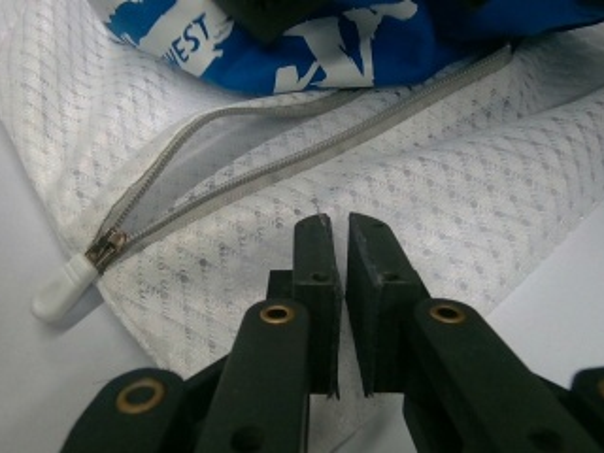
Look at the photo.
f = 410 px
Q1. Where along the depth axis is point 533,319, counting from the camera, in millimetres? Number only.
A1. 109

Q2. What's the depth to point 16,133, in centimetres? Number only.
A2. 13.9

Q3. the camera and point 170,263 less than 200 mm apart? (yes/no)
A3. Yes

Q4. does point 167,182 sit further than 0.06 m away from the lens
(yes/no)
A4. Yes

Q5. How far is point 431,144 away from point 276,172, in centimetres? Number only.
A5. 4.7

